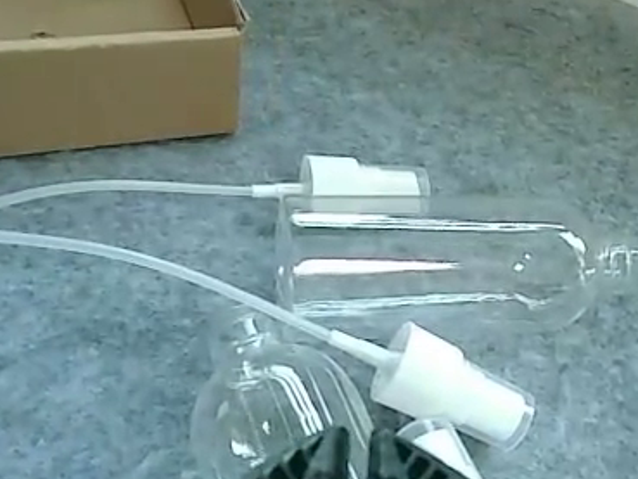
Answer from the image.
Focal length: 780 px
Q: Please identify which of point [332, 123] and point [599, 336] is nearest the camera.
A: Point [599, 336]
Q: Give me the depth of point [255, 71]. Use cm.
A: 32.3 centimetres
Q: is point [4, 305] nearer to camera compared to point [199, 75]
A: Yes
